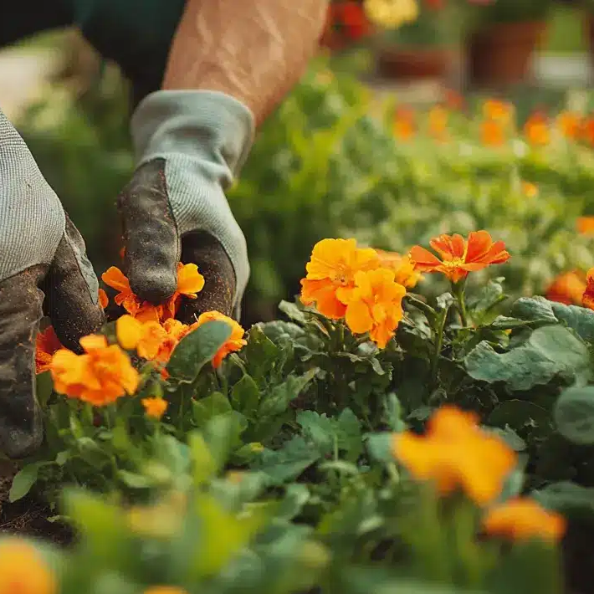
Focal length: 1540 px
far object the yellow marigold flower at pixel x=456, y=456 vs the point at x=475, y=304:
The point at x=475, y=304
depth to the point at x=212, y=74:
107 centimetres
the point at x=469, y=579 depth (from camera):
64 centimetres
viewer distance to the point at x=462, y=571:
65 centimetres
